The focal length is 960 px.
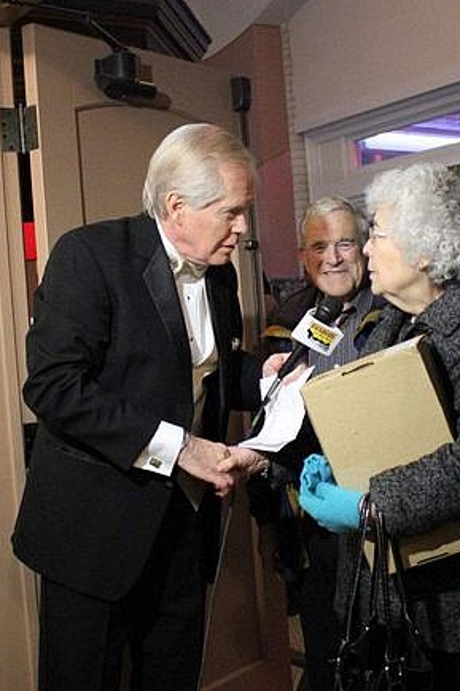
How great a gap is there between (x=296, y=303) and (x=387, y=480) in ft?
4.18

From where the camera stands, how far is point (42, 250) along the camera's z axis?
2367 millimetres

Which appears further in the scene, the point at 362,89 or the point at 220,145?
the point at 362,89

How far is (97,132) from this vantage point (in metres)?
2.47

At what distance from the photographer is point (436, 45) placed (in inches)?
218

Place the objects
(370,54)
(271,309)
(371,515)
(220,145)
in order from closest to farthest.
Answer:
(371,515) < (220,145) < (271,309) < (370,54)

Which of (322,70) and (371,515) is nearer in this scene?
(371,515)

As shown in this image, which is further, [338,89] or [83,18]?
[338,89]

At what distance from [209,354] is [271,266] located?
4.23 m

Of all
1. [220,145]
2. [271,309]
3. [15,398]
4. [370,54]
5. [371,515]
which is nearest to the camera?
[371,515]

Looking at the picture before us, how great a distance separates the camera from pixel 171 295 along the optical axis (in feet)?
6.56

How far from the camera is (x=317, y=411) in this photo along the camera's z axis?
5.15 feet

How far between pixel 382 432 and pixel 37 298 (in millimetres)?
886

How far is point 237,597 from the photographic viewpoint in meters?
2.80

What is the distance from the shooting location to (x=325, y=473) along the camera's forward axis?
1.68 metres

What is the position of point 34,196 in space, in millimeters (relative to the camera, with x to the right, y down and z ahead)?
(-487, -370, 2376)

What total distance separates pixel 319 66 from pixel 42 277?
14.9ft

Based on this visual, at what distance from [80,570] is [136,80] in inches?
50.0

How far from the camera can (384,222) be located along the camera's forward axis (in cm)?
168

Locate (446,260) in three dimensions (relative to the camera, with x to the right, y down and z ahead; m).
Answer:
(0.37, -0.14, 1.63)

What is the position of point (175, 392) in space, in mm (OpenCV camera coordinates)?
(-113, 98, 1999)

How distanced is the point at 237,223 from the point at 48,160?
2.04 ft

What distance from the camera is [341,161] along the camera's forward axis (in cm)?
639
